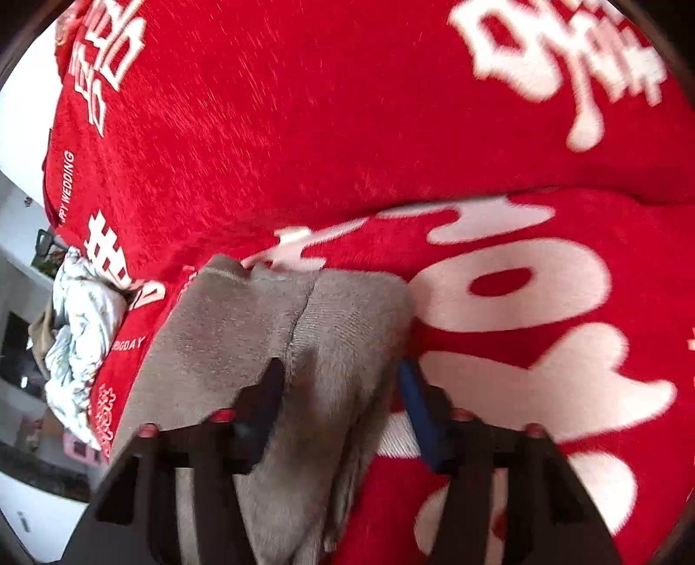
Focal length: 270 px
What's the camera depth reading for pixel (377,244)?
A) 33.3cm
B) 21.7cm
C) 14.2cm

B

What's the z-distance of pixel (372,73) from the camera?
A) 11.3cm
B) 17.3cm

A

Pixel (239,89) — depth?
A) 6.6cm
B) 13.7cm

B

